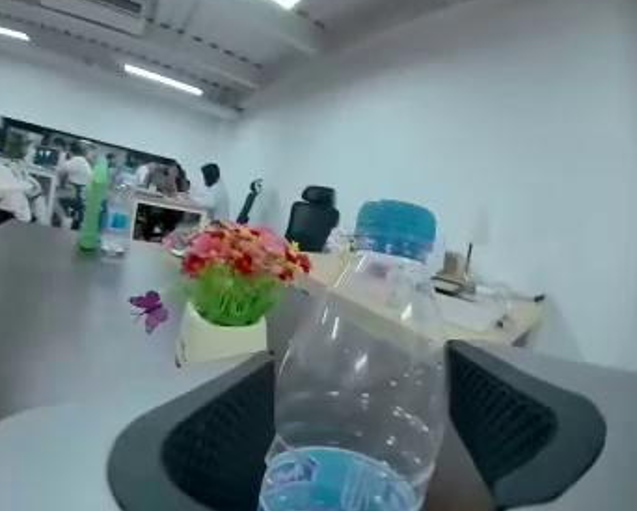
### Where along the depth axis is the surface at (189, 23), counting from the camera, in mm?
2850 mm

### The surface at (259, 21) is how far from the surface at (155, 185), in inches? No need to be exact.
89 in

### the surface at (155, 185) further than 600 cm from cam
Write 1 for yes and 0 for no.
0

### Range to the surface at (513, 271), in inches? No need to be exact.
53 in

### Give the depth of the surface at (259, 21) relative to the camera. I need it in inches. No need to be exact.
93 in

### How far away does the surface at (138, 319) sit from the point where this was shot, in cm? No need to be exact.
44 cm

